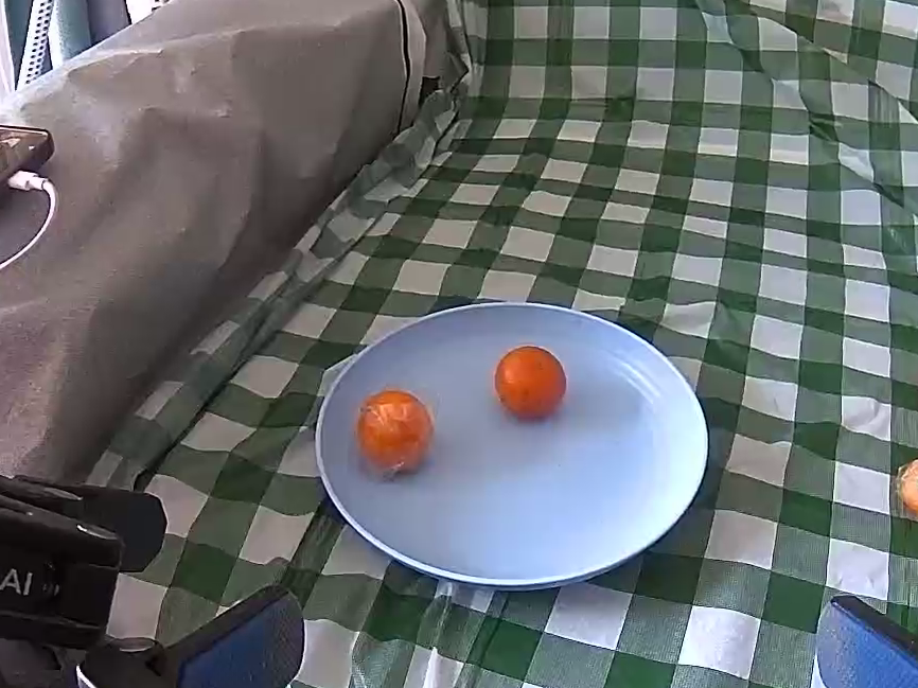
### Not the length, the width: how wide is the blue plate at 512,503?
about 194 millimetres

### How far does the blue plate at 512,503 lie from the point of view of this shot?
about 385 millimetres

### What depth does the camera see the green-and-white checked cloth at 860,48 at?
about 613 millimetres

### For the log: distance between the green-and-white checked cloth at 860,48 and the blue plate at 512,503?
about 517 millimetres

